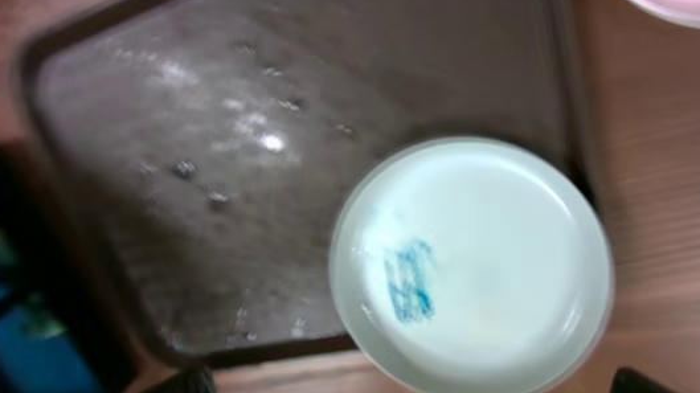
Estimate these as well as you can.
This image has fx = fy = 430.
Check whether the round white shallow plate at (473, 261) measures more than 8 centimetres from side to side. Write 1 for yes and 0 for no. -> 1
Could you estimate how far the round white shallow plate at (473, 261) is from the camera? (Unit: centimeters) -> About 30.9 centimetres from the camera.
